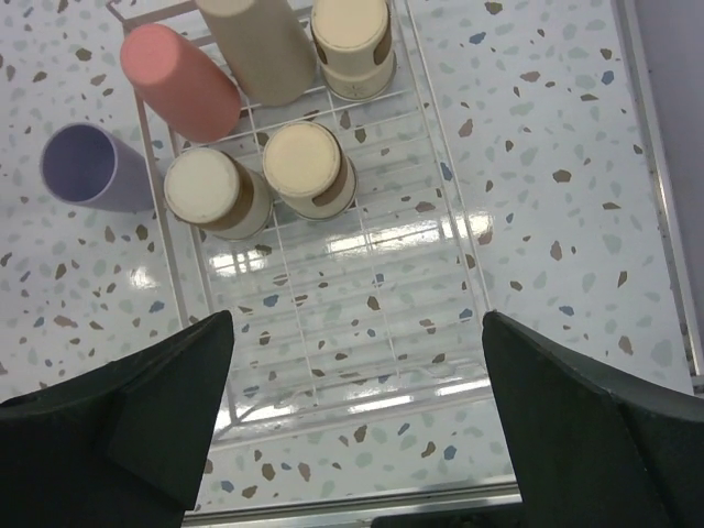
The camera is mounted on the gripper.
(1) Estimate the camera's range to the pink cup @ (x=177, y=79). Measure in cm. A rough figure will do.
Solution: Somewhere near 35cm.
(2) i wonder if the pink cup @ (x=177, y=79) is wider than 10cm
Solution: Nope
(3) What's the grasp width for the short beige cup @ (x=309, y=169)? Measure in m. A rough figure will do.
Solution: Best guess: 0.06m.
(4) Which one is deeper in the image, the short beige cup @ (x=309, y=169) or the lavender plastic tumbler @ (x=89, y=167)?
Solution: Probably the lavender plastic tumbler.
